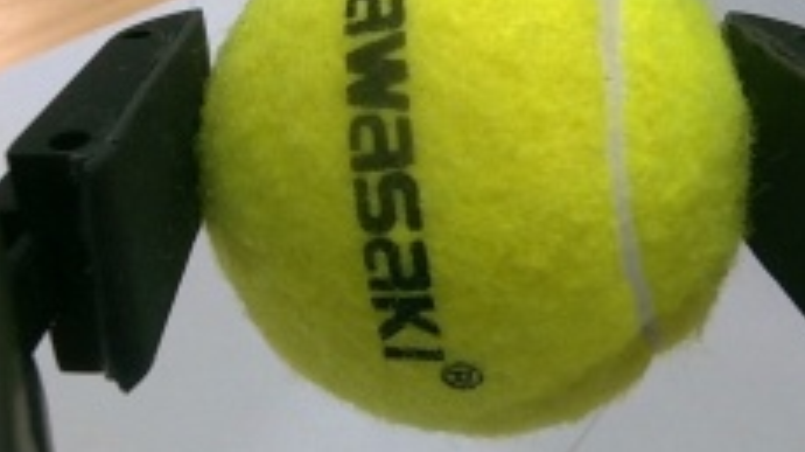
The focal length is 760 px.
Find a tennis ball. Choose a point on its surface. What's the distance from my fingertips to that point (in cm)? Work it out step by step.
Where the fingertips would meet: at (446, 96), depth ≈ 10.8 cm
Tennis ball: at (477, 113), depth ≈ 6.2 cm
Forward = object depth - fingertip depth = 6.2 - 10.8 = -4.6 cm
Right of the fingertips ≈ 0.1 cm
Down from the fingertips ≈ 0.3 cm
Total distance = √(forward² + right² + down²) = √((-4.6)² + 0.1² + 0.3²) = 4.6 cm
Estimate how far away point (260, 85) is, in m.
0.07
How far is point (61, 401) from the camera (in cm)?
25.5
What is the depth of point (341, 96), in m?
0.07
